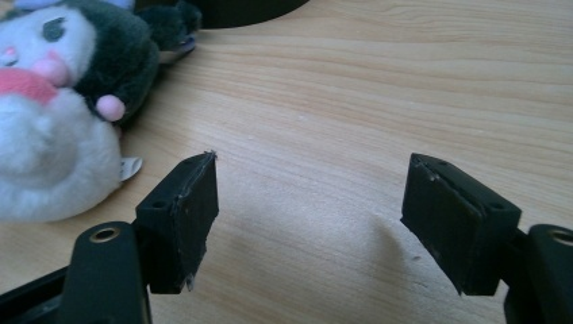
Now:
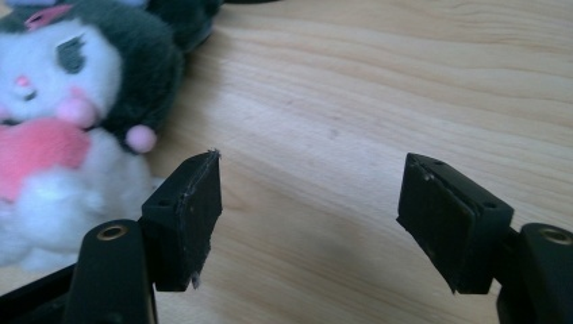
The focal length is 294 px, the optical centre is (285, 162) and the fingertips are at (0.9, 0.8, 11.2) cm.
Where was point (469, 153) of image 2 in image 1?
[438, 127]
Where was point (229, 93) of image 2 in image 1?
[204, 91]
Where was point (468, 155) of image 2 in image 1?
[437, 129]
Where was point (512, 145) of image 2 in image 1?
[481, 118]
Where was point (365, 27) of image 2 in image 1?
[330, 37]
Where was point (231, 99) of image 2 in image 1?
[206, 95]
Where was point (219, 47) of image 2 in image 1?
[199, 58]
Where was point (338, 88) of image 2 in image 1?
[306, 82]
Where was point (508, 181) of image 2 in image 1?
[481, 149]
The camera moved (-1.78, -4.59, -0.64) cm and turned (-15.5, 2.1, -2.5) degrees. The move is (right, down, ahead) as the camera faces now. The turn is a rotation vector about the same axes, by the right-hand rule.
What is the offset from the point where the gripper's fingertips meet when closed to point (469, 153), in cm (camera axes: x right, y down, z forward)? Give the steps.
In image 1: (438, 127)
Lens distortion: small
Corrected for the turn = (438, 127) rotated by (15.5, -2.1, 2.5) degrees = (438, 50)
Disparity in y = 50 - 153 = -103 px
Pixels from centre = 50 - 162 = -112 px
Depth = (focal length * move down - pixels from centre * move ahead) / disparity = (294 * (-4.59) - (-112) * (-0.64)) / (-103) = (-1349.46 - 71.68) / (-103) = -1421.14 / (-103) = 13.8 cm
Right of the camera = (x - centre x) * depth / focal length = (469 - 285) * 13.8 / 294 = 8.6 cm
Down from the camera = (y - centre y) * depth / focal length = (153 - 162) * 13.8 / 294 = -0.4 cm
From the fingertips = (right, down, depth) - fingertips = (8.6, -0.4, 13.8) - (0.9, 0.8, 11.2) = (7.7, -1.2, 2.6) cm
Would the fingertips close on that exact spot? no
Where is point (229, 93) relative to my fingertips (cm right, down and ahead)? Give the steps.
In image 1: (204, 91)
Lens distortion: small
Corrected for the turn = (204, 91) rotated by (15.5, -2.1, 2.5) degrees = (188, -7)
Disparity in y = -7 - 93 = -100 px
Pixels from centre = -7 - 162 = -169 px
Depth = (focal length * move down - pixels from centre * move ahead) / disparity = (294 * (-4.59) - (-169) * (-0.64)) / (-100) = (-1349.46 - 108.16) / (-100) = -1457.62 / (-100) = 14.6 cm
Right of the camera = (x - centre x) * depth / focal length = (229 - 285) * 14.6 / 294 = -2.8 cm
Down from the camera = (y - centre y) * depth / focal length = (93 - 162) * 14.6 / 294 = -3.4 cm
From the fingertips = (right, down, depth) - fingertips = (-2.8, -3.4, 14.6) - (0.9, 0.8, 11.2) = (-3.7, -4.2, 3.4) cm
Would the fingertips close on that exact spot? no
